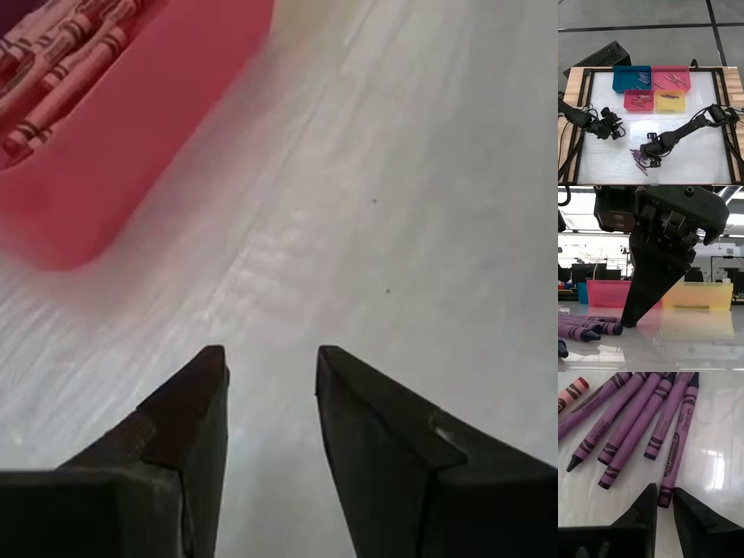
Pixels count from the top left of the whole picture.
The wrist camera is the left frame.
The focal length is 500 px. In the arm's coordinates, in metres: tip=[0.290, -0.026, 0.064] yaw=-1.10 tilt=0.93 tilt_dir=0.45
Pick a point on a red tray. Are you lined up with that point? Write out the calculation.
Red tray: at (36, 171)
Going straight down, the gripper lands at: (251, 447)
Offset right in the image ~ -0.060 m
Offset up in the image ~ 0.054 m
Image right, in the arm's axes = (cos(yaw), sin(yaw)) = (cos(-1.10), sin(-1.10)) = (0.454, -0.891)
Image up, in the arm's axes = (-sin(yaw), cos(yaw)) = (0.891, 0.454)
Move = offset right * image right + offset up * image up = -0.060 * (0.454, -0.891) + 0.054 * (0.891, 0.454) = (0.021, 0.078) m
New position = tip + move = (0.290, -0.026) + (0.021, 0.078) = (0.311, 0.052) m
Distance to move = sqrt(0.021**2 + 0.078**2) = 0.081 m
Lined up (within 0.02 m)? 0.081 >= 0.02, so no
